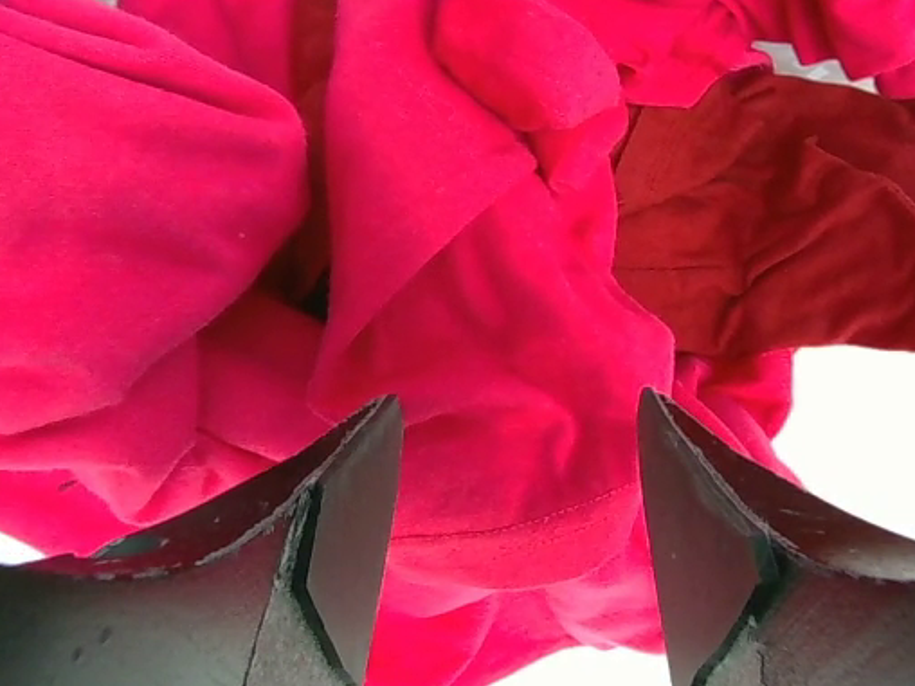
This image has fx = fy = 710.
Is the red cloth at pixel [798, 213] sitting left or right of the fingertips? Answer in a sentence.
From the hand's current position, the red cloth at pixel [798, 213] is to the right.
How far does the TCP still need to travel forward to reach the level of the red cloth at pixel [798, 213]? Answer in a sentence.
Counting only the direction the gripper points, the red cloth at pixel [798, 213] is ahead of the jaw tips by 15.2 centimeters.
